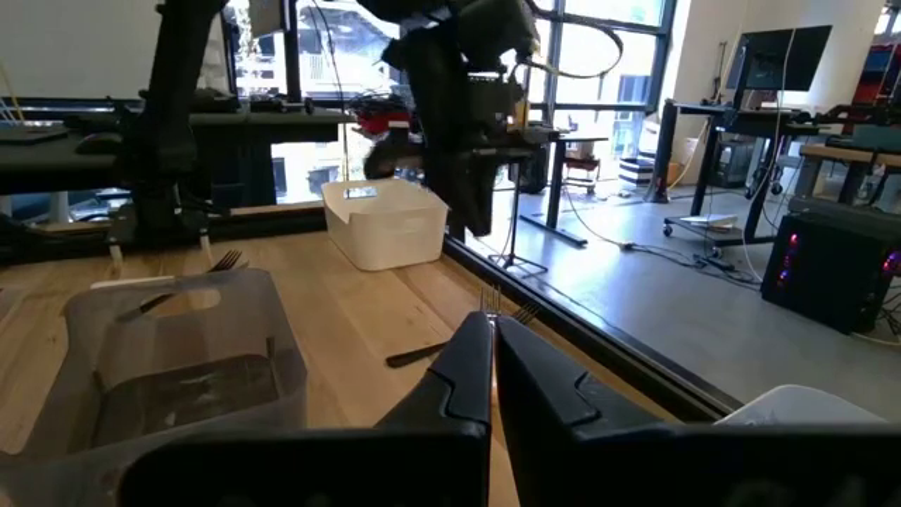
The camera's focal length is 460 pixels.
Relative to where the jaws point in the wrist view, the dark-handled fork at 417,352 is 18.2 cm down.
The dark-handled fork at 417,352 lies ahead of the gripper tips, along the gripper axis, by 27.4 cm.
To grasp the dark-handled fork at 417,352, the jaws have to slide left.
